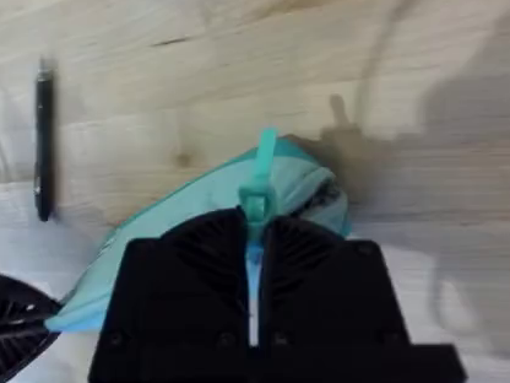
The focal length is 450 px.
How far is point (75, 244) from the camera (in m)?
0.412
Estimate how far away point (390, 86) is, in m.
0.264
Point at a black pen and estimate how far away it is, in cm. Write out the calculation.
Location: (43, 141)
Opposite edges: (44, 58), (44, 221)
Apparent size = 221 - 58 = 163 px
Physical size ≈ 14.4 cm
Distance from the camera = focal length · physical size / apparent size = 450 · 14.4 / 163 = 39.8 cm
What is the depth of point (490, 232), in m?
0.262
